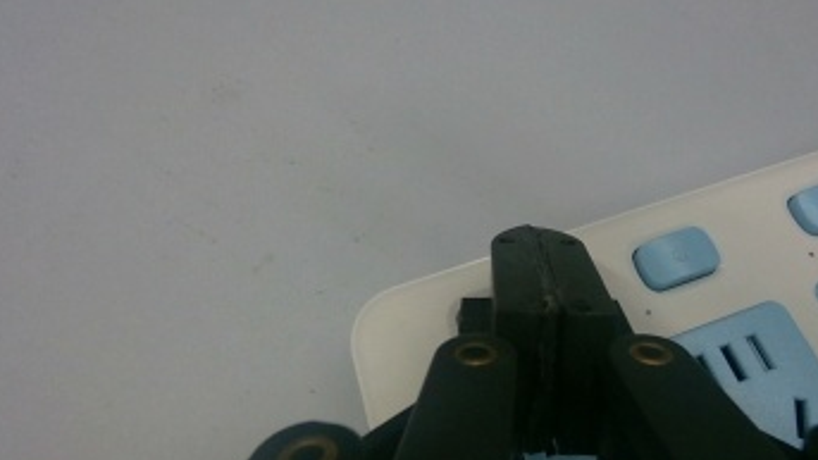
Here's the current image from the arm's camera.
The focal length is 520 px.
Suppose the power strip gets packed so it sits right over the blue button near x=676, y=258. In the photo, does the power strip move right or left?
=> left
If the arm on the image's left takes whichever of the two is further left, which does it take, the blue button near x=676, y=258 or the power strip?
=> the blue button
